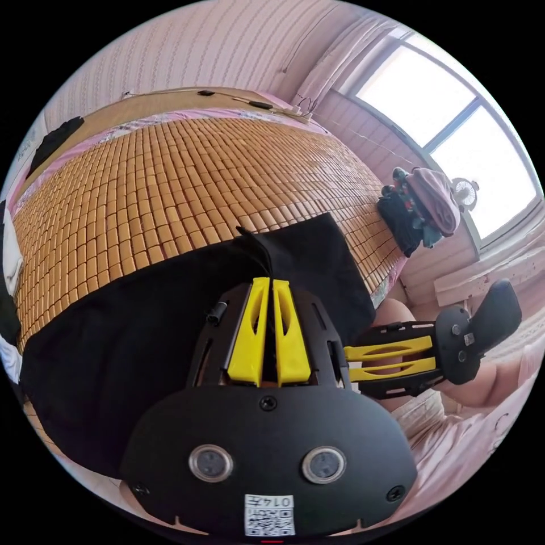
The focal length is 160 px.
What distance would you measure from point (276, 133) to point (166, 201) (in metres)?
0.602

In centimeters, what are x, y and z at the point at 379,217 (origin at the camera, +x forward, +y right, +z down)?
(57.8, 45.1, -25.8)

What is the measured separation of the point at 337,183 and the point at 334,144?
0.561m

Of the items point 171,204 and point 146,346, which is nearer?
point 146,346

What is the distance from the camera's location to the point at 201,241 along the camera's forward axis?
0.262 metres

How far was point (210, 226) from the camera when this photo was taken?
28.0 cm

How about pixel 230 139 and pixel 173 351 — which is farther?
pixel 230 139

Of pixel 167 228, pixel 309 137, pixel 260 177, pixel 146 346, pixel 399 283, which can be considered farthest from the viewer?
pixel 399 283

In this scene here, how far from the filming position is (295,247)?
313mm

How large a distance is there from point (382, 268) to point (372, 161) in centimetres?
145.5

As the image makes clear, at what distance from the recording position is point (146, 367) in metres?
0.156

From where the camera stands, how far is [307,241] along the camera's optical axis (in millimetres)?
323

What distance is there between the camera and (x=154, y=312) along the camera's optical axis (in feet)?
0.611

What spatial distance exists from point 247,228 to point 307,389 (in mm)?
300

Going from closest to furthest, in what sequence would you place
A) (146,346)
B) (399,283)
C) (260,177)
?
(146,346), (260,177), (399,283)

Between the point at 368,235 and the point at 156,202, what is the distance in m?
0.597

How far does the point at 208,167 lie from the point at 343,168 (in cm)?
65.8

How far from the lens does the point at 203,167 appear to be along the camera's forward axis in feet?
1.069

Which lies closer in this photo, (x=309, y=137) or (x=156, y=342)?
(x=156, y=342)

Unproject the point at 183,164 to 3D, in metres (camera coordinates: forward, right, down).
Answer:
(0.310, -0.236, -0.291)

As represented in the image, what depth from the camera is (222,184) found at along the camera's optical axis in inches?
12.97

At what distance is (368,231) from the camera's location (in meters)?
0.487

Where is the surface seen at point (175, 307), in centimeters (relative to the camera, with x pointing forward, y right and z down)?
(20.2, -14.2, 4.3)
